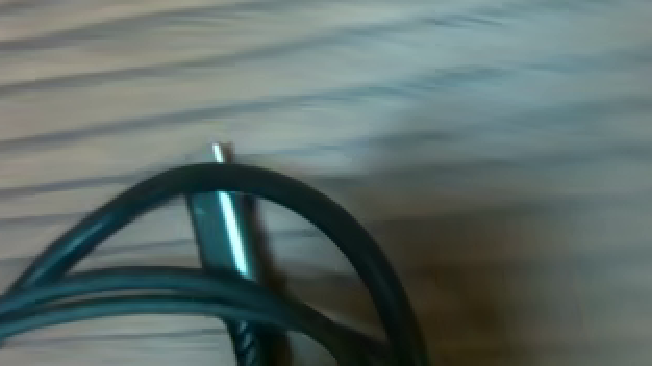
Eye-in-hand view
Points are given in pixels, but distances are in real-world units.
For the log: distance between the spot at pixel (511, 271) and the spot at pixel (44, 277)? Around 9 cm.
Judge whether the spot at pixel (44, 277) lies more than 7.9 cm away from the camera. Return a boolean. True
please estimate depth for the spot at pixel (511, 271) Around 12 cm.
I want to know how far the spot at pixel (38, 179) is from the camera. Around 14 cm.
